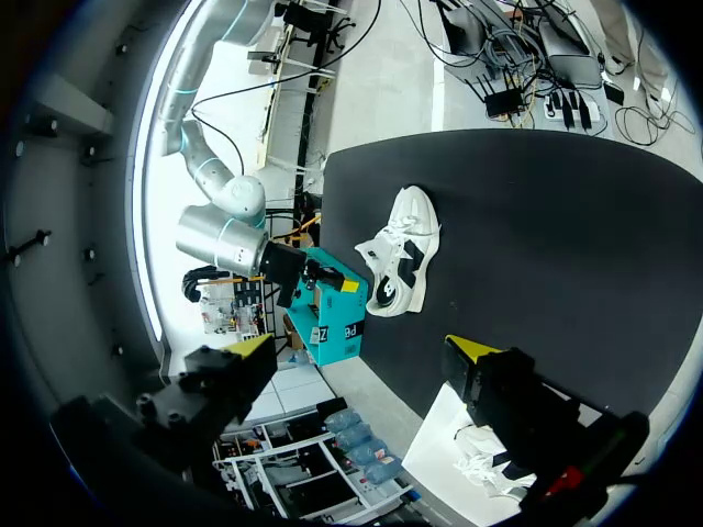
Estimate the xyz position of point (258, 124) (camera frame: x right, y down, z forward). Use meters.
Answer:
(-1.372, -1.877, 2.647)

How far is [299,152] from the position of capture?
312.7cm

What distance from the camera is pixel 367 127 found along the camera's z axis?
6.346ft

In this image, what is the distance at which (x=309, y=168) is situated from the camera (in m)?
3.13

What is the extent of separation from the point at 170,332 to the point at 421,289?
4048 mm

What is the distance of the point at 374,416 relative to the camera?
209.4cm

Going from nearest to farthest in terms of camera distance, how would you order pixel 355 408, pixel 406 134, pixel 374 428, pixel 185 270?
1. pixel 406 134
2. pixel 374 428
3. pixel 355 408
4. pixel 185 270

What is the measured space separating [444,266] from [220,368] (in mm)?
452

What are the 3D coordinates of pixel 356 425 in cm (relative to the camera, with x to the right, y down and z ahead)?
(-0.1, 196.6, 220.4)

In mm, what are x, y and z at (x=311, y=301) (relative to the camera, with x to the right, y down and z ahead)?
(-214, 204, 1071)

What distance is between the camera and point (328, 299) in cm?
62.9

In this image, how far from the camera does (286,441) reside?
206.9 centimetres

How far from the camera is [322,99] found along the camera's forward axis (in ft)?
9.03

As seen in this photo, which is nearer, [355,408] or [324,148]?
[355,408]

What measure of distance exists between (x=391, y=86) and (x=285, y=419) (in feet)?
12.57

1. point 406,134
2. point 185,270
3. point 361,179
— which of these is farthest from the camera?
point 185,270

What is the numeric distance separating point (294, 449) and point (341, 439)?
589mm

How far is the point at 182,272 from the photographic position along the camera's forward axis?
2688mm

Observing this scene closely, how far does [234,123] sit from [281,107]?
2.456ft

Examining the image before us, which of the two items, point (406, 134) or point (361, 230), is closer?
point (361, 230)

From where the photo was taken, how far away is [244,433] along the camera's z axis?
2.06m

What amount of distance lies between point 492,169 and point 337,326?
578 millimetres

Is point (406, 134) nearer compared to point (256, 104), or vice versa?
point (406, 134)
